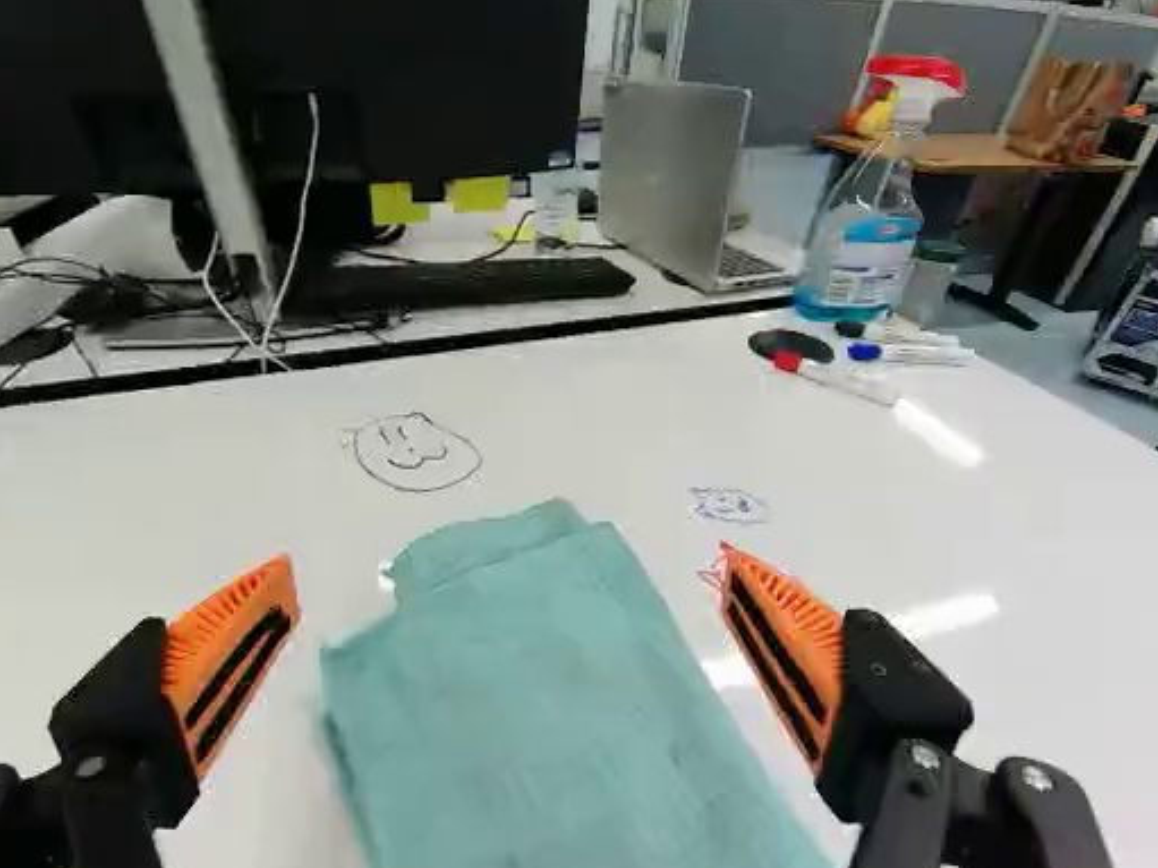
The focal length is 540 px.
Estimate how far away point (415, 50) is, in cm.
49.7
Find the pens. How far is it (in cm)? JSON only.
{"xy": [839, 377], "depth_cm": 53.2}
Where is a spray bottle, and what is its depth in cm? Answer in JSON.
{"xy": [866, 205], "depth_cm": 60.0}
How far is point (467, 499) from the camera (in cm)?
41.0
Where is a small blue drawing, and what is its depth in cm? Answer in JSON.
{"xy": [730, 506], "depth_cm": 40.4}
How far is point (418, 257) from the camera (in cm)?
83.3
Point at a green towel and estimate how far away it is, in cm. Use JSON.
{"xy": [556, 749], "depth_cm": 25.3}
